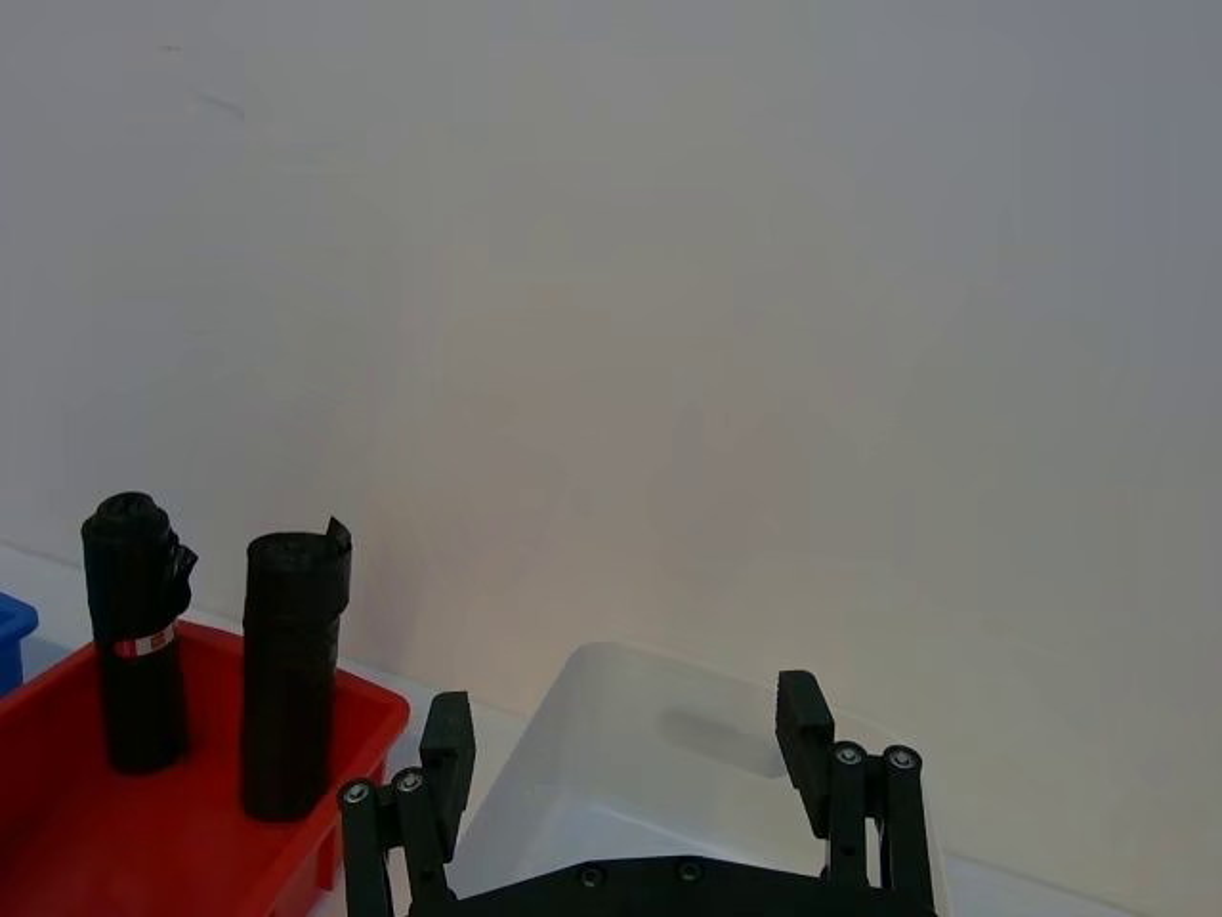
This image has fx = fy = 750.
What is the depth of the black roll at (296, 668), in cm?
35.8
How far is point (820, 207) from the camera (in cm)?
36.7
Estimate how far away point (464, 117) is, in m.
0.392
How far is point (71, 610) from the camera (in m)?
0.530
